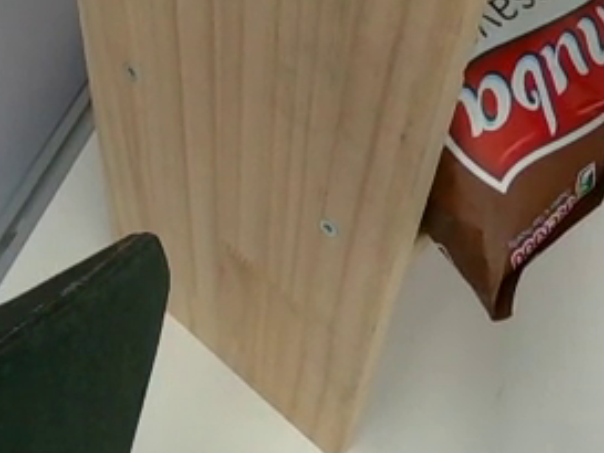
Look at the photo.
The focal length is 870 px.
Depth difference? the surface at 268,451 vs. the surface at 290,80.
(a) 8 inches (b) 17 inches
a
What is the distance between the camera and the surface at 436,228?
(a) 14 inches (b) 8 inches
a
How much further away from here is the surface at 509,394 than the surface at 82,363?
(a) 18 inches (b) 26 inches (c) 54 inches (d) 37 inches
a
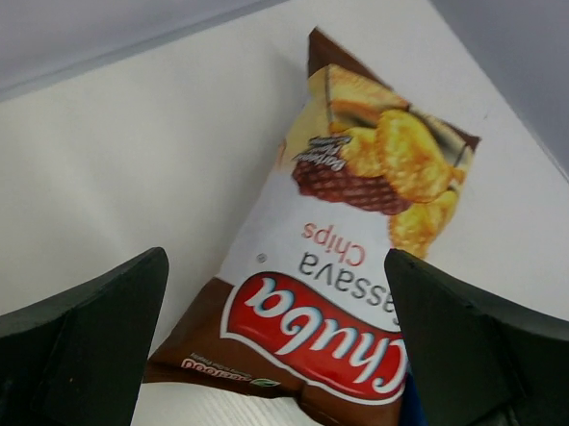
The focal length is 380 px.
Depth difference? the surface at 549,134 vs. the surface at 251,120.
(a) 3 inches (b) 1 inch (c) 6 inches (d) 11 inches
c
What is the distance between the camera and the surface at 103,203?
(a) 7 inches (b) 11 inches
b
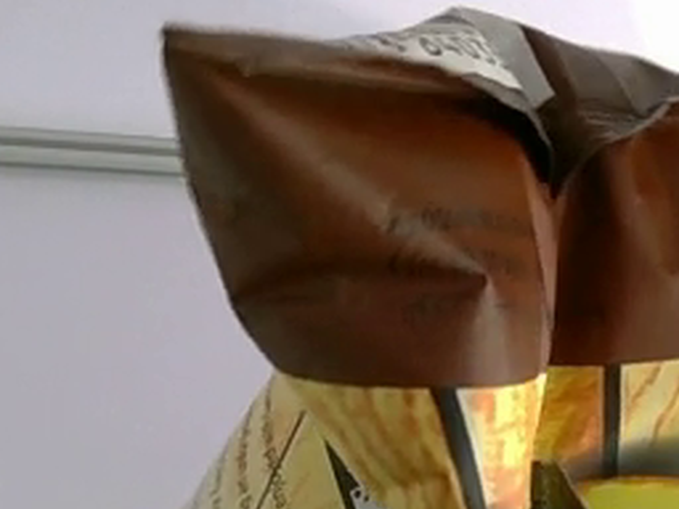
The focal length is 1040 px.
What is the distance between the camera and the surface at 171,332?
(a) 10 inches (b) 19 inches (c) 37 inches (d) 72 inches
c
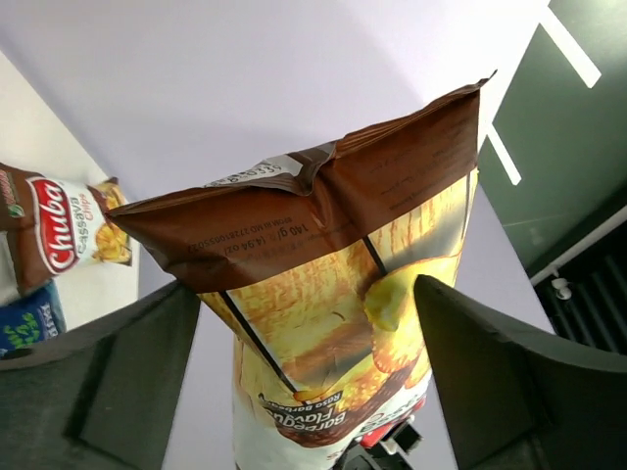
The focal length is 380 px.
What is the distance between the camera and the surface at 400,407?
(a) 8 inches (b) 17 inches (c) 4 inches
a
